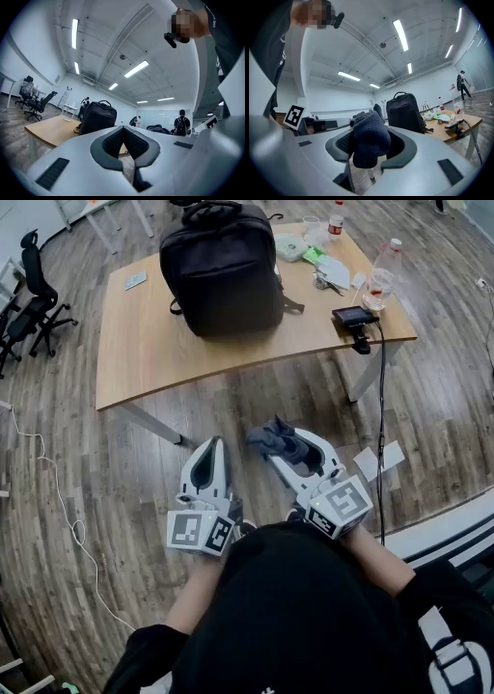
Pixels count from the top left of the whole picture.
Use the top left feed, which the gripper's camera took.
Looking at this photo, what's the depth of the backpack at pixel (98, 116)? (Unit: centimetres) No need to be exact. 46 centimetres
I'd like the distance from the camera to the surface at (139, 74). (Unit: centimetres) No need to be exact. 340 centimetres
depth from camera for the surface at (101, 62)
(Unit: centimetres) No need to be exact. 276 centimetres
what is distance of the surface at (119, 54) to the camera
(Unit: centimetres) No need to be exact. 238 centimetres
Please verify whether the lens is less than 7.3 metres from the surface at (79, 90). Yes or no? Yes
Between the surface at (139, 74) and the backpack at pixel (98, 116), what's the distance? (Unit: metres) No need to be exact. 3.58 metres
